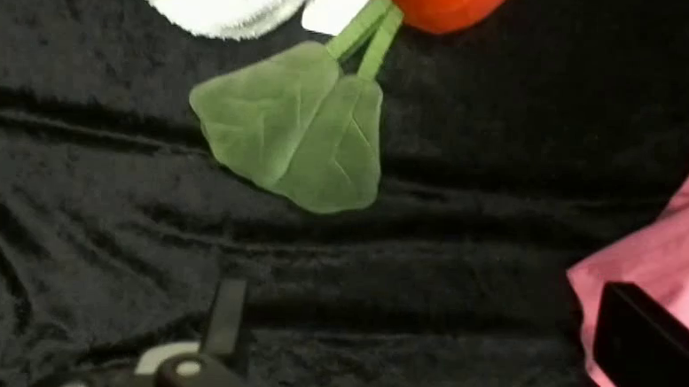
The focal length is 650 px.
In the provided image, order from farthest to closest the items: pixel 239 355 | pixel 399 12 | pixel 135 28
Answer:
pixel 135 28, pixel 399 12, pixel 239 355

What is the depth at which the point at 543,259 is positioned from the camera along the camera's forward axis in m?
0.39

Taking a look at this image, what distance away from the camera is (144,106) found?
366 mm

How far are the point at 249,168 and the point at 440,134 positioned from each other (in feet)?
0.37

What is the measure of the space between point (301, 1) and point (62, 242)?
0.20 meters

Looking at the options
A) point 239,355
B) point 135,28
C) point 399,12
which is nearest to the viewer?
point 239,355

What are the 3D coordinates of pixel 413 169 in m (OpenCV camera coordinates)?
(0.039, -0.014, 0.379)

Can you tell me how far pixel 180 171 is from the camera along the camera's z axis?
1.222ft

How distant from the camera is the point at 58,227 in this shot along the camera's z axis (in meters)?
0.37

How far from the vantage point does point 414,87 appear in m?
0.37

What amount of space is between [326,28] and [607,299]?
0.805 ft

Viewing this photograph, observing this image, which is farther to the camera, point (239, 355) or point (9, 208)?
point (9, 208)

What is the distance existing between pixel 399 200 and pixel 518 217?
0.229 ft

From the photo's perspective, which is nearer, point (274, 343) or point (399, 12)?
point (399, 12)

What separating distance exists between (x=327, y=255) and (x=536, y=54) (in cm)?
16.3

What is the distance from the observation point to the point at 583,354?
0.40 meters

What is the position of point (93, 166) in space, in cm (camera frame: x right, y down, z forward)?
(-14.5, -1.6, 36.9)

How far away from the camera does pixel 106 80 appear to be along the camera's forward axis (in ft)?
1.19

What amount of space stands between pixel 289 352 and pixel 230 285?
256mm

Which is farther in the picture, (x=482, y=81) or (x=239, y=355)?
(x=482, y=81)

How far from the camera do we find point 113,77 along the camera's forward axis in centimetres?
36.2

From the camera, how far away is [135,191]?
37.3 centimetres

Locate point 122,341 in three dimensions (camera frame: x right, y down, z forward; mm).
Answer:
(-136, 91, 388)
